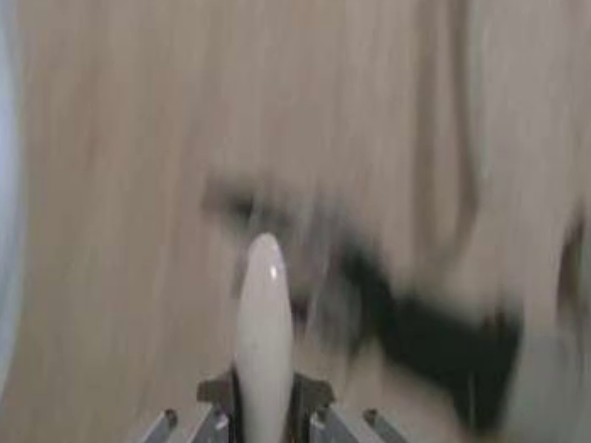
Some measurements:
**Question:** Let me know the depth of the spot at pixel (480, 161). Use m. Number only.
**Answer:** 0.575

**Question:** The spot at pixel (293, 183) — depth? Use m. Number only.
**Answer:** 0.586

**Question:** What distance is the spot at pixel (195, 131) from the camera at? Use m. Number only.
**Answer:** 0.605

**Question:** Please report the distance between the lens and the spot at pixel (473, 151). Use m. Number only.
**Answer:** 0.577

